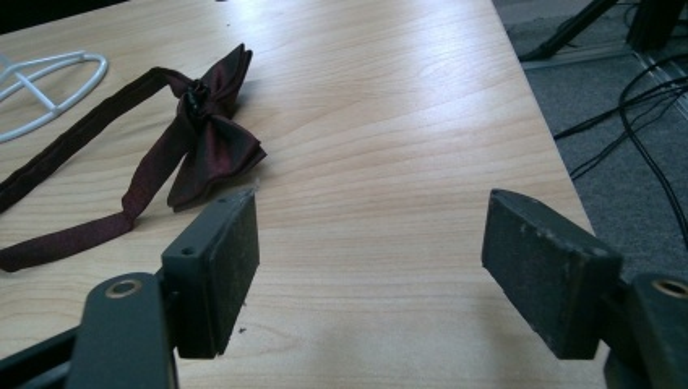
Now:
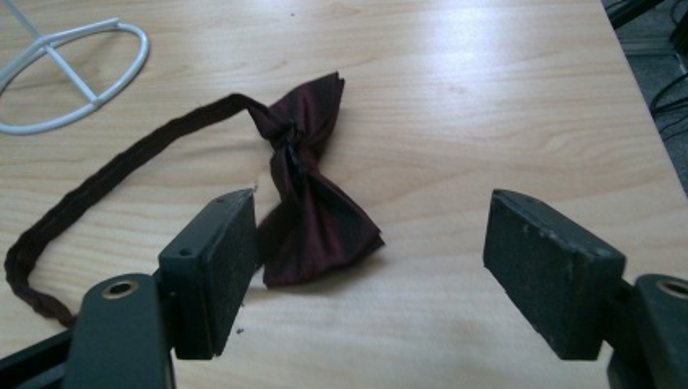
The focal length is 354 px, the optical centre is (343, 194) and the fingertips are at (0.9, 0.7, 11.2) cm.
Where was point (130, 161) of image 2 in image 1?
[73, 140]
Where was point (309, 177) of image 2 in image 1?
[210, 118]
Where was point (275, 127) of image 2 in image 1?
[184, 85]
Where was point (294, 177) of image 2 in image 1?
[192, 117]
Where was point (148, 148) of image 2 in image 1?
[89, 127]
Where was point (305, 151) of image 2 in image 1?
[210, 102]
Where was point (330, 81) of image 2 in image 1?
[237, 52]
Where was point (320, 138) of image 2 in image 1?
[226, 93]
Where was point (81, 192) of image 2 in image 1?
[28, 169]
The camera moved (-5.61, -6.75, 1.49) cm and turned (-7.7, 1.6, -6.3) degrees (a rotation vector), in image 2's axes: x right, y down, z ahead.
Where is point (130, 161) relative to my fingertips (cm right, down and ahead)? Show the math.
Same point in image 1: (73, 140)
Lens distortion: small
Corrected for the turn = (73, 140) rotated by (7.7, -1.6, 6.3) degrees = (57, 56)
Parallax in y = 56 - 161 = -105 px
Pixels from centre = 56 - 194 = -138 px
Depth = (focal length · move down - pixels from centre · move ahead) / parallax = (354 · (-6.75) - (-138) · 1.49) / (-105) = (-2389.5 - (-205.62)) / (-105) = -2183.88 / (-105) = 20.8 cm
Right of the camera = (x - centre x) · depth / focal length = (130 - 343) · 20.8 / 354 = -12.5 cm
Down from the camera = (y - centre y) · depth / focal length = (161 - 194) · 20.8 / 354 = -1.9 cm
Offset = (right, down, depth) - fingertips = (-12.5, -1.9, 20.8) - (0.9, 0.7, 11.2) = (-13.4, -2.6, 9.6) cm
Is that point where the fingertips would close? no
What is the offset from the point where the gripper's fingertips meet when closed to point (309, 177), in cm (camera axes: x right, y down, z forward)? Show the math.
Same point in image 1: (210, 118)
Lens distortion: small
Corrected for the turn = (210, 118) rotated by (7.7, -1.6, 6.3) degrees = (205, 50)
Parallax in y = 50 - 177 = -127 px
Pixels from centre = 50 - 194 = -144 px
Depth = (focal length · move down - pixels from centre · move ahead) / parallax = (354 · (-6.75) - (-144) · 1.49) / (-127) = (-2389.5 - (-214.56)) / (-127) = -2174.94 / (-127) = 17.1 cm
Right of the camera = (x - centre x) · depth / focal length = (309 - 343) · 17.1 / 354 = -1.6 cm
Down from the camera = (y - centre y) · depth / focal length = (177 - 194) · 17.1 / 354 = -0.8 cm
Offset = (right, down, depth) - fingertips = (-1.6, -0.8, 17.1) - (0.9, 0.7, 11.2) = (-2.5, -1.5, 5.9) cm
Is that point where the fingertips would close? no
